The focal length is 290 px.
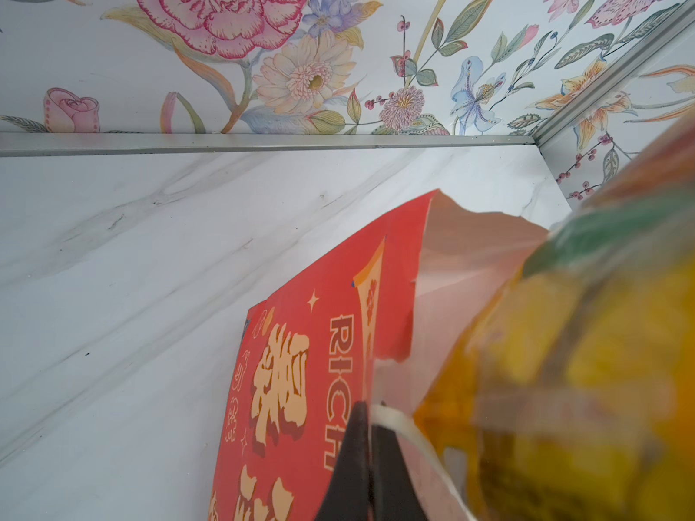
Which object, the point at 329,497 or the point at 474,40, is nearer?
the point at 329,497

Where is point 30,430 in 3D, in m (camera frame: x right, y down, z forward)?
(-0.253, 0.128, 0.259)

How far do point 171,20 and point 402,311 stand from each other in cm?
36.2

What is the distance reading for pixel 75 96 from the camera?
33.0cm

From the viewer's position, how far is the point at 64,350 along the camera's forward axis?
28.2cm

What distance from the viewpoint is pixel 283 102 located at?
418mm

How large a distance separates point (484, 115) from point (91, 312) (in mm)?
723

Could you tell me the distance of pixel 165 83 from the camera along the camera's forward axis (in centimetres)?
34.6

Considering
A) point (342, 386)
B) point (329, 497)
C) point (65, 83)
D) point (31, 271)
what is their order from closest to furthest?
point (329, 497), point (342, 386), point (31, 271), point (65, 83)

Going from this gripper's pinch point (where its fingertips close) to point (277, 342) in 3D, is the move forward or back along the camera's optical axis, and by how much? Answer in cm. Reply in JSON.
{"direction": "forward", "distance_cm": 8.7}

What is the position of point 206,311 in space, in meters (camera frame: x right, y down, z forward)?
(-0.149, 0.051, 0.327)

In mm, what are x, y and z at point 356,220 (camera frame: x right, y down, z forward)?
(16, -55, 432)

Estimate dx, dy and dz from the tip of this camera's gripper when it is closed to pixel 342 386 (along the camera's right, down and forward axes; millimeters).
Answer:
(-9, -5, 14)

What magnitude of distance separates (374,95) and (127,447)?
0.502 m

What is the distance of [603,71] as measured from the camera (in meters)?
0.590

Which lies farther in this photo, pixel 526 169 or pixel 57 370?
pixel 526 169

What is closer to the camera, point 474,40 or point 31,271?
point 31,271

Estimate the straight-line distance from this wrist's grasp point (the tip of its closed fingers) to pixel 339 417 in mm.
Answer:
15

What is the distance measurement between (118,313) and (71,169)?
162 millimetres

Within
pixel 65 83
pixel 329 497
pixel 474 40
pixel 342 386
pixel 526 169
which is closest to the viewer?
pixel 329 497

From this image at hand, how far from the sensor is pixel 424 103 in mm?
521

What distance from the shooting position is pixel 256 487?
0.155 meters

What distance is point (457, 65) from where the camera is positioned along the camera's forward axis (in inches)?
18.48

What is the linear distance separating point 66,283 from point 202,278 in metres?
0.112

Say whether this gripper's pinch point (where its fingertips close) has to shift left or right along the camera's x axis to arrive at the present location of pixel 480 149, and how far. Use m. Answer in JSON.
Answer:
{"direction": "right", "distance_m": 0.280}

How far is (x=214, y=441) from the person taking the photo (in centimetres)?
29.1

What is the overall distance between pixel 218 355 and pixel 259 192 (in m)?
0.192
